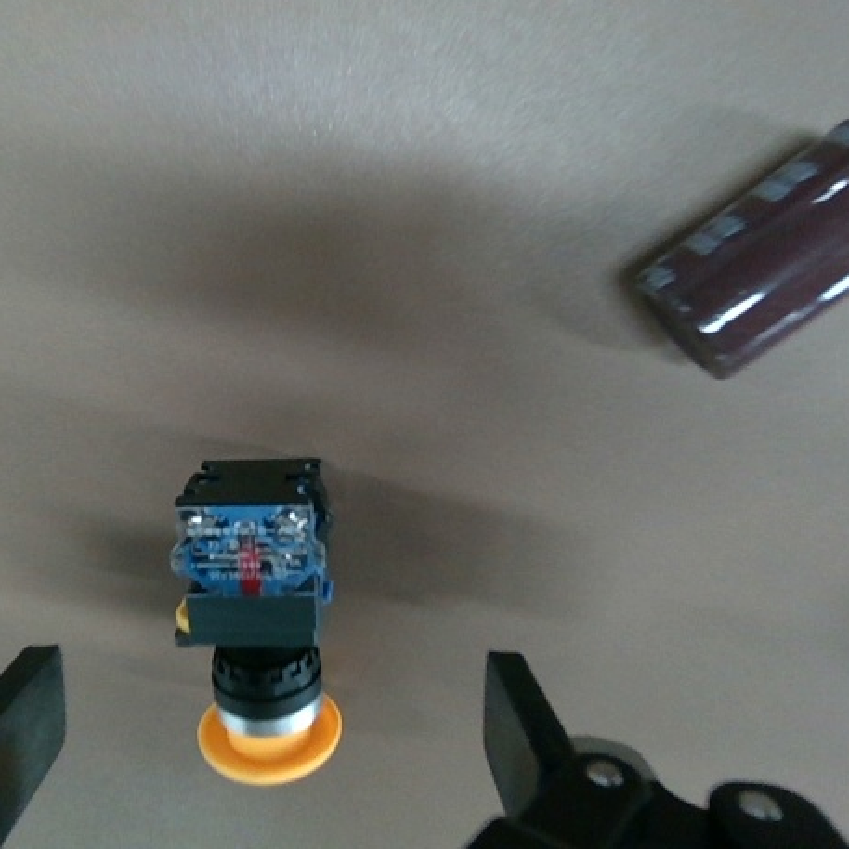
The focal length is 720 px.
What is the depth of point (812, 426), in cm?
18.1
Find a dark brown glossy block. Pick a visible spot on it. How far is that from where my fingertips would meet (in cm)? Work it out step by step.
Where the fingertips would meet: pixel (280, 667), depth: about 16.4 cm
Dark brown glossy block: pixel (784, 244), depth: about 14.5 cm
Ahead = object depth - fingertip depth = 14.5 - 16.4 = -1.9 cm
Right of the fingertips: about 10.4 cm
Down from the fingertips: about -9.3 cm
Straight-line distance = sqrt(ahead^2 + right^2 + down^2) = sqrt((-1.9)^2 + 10.4^2 + (-9.3)^2) = 14.1 cm
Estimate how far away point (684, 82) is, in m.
0.158
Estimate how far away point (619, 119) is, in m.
0.161
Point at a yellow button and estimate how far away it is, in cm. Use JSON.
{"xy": [253, 610], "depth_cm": 17.5}
